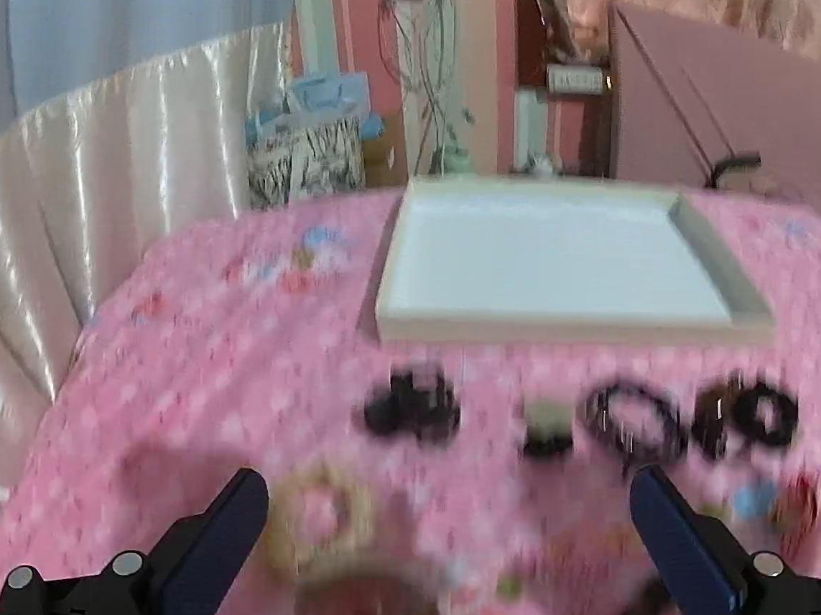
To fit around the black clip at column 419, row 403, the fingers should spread 3.8cm.
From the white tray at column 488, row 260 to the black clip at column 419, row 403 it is 19.6cm.
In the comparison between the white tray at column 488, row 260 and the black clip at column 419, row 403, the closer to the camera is the black clip.
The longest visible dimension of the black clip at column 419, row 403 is 5.5cm.
